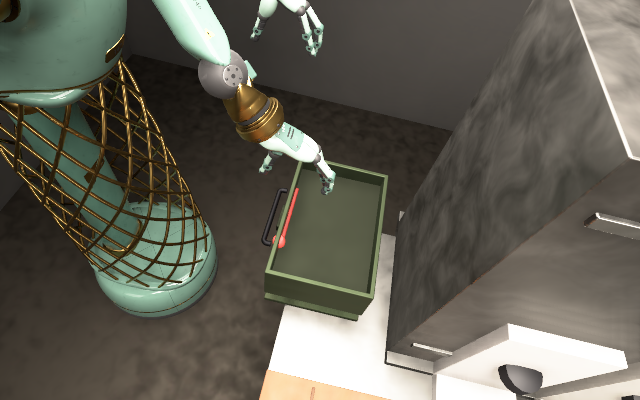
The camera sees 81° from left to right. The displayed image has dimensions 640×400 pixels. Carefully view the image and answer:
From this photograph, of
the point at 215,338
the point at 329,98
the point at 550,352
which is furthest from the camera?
the point at 329,98

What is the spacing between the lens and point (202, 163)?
1.73 meters

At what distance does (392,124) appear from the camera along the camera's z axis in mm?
2047

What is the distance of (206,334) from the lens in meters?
1.32

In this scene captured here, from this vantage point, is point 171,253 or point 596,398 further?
point 171,253

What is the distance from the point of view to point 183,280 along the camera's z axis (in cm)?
119.5

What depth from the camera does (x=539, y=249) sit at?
1.071 feet

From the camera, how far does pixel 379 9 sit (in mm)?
1624

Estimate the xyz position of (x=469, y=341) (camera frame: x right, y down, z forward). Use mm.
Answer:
(219, 208, 547)

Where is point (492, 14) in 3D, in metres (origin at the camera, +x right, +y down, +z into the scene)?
(0.717, -0.771, 1.550)

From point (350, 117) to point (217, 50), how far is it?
1688 mm

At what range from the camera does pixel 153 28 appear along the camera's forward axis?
1.93m

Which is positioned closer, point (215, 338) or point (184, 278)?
point (184, 278)

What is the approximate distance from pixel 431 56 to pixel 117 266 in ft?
5.17

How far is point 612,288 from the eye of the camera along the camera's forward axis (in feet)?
1.16

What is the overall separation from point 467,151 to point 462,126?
0.06 m

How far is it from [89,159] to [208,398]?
2.711 feet

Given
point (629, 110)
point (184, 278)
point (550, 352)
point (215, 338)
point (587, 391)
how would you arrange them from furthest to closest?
point (215, 338) > point (184, 278) > point (587, 391) > point (550, 352) > point (629, 110)

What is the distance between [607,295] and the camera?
1.202ft

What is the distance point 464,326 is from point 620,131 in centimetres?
33.8

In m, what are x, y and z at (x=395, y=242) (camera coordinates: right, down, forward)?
(0.164, 0.093, 0.812)

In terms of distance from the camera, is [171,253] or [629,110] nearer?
[629,110]

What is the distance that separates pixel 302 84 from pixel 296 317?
5.184 feet
